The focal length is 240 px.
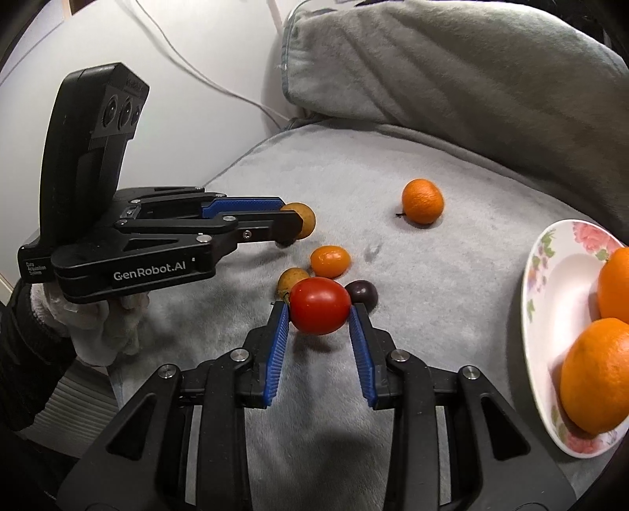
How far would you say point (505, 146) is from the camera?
7.32 inches

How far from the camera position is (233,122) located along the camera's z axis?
1.107ft

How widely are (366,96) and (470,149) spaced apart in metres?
0.160

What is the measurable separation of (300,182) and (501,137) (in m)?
0.238

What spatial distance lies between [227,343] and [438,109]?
0.314 meters

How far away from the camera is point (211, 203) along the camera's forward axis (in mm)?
152

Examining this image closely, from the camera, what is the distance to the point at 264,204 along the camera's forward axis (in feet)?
0.545

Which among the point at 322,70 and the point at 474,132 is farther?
the point at 322,70

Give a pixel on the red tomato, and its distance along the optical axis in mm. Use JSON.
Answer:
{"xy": [320, 304], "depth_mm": 119}

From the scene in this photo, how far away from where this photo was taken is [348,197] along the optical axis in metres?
0.232

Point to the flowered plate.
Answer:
(550, 298)

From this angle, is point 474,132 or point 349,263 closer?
point 349,263

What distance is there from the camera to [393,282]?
0.162m

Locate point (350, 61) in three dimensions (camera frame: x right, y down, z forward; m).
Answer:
(0.047, -0.258, 0.260)

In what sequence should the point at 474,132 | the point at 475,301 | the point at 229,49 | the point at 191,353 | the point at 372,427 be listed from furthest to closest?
the point at 229,49, the point at 474,132, the point at 191,353, the point at 475,301, the point at 372,427

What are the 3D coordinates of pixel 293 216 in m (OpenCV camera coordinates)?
(-0.014, -0.019, 0.147)

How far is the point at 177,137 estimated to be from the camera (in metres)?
0.285

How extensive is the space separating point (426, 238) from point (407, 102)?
0.615ft

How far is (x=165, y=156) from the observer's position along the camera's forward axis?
11.20 inches
